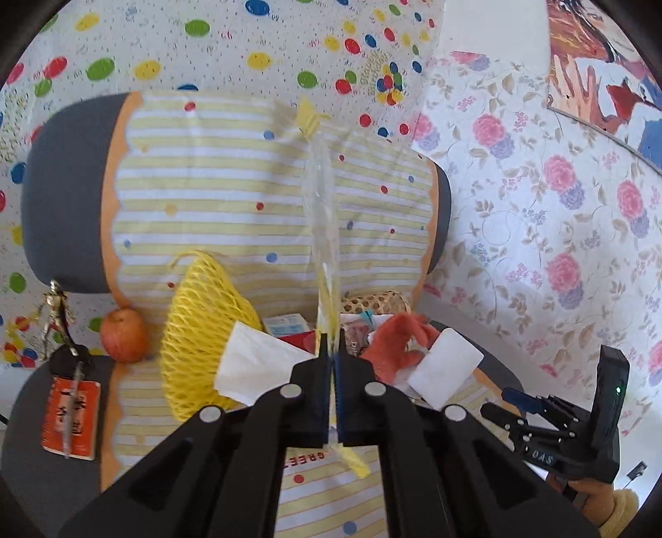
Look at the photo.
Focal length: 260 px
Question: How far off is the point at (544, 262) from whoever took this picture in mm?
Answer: 527 millimeters

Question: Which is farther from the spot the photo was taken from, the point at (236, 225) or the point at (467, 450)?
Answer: the point at (236, 225)

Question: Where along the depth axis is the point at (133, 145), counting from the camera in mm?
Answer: 211 millimeters

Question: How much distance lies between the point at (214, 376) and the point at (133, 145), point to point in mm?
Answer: 293 millimeters

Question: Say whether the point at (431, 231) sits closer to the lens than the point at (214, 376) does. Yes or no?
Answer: no

